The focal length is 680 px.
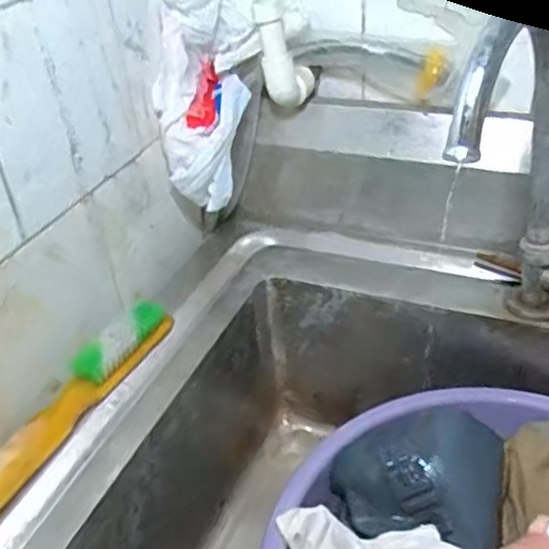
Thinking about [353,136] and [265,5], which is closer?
[265,5]

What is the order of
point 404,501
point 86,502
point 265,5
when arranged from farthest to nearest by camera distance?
point 265,5, point 404,501, point 86,502

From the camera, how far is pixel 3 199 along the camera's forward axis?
45.8 cm

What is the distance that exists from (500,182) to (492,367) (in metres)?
0.16

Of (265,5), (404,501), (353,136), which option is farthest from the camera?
(353,136)

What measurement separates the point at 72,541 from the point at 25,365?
137mm

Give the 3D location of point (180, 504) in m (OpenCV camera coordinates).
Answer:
(-0.080, 0.196, 0.584)

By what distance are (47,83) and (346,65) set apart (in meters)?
0.28

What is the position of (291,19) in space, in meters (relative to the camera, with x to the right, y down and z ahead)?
(0.015, -0.225, 0.589)

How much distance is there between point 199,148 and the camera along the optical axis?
0.59 meters

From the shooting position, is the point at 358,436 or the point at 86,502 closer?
the point at 86,502

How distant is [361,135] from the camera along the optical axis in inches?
24.92

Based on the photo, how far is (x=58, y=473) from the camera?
46.5cm

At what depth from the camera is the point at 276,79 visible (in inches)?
23.33

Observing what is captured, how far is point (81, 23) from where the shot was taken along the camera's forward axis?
493 millimetres

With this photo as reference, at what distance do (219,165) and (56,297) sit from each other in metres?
0.18

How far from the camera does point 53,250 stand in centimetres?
51.2

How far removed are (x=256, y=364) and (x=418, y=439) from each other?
0.20 m

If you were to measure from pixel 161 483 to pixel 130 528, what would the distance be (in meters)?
0.04

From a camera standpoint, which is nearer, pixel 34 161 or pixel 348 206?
pixel 34 161

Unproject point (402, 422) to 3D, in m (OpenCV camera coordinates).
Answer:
(0.101, 0.117, 0.539)

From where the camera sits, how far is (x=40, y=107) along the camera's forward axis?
47.3cm

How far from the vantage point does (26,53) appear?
453 mm
